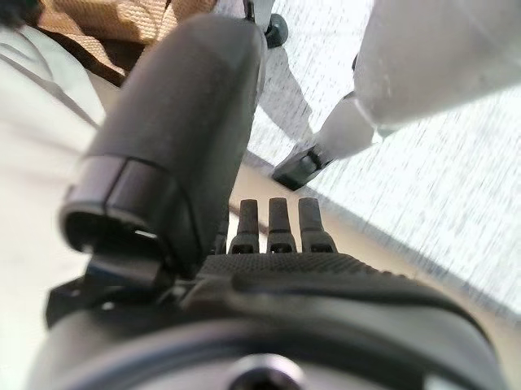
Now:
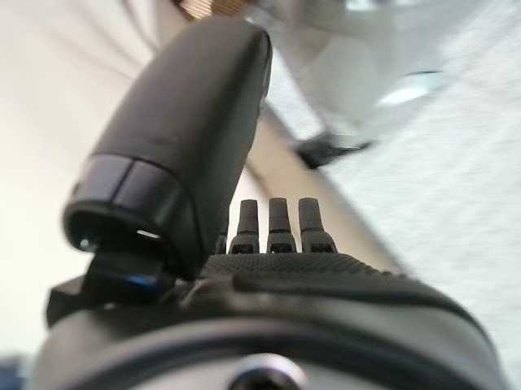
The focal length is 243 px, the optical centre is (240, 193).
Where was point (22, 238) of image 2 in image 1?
out of view
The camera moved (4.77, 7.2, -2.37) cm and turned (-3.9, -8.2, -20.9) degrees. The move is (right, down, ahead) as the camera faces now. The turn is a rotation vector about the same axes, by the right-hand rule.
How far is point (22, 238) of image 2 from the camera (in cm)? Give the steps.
Same point in image 1: out of view, so can't triangulate
Estimated depth ~ 28.7 cm
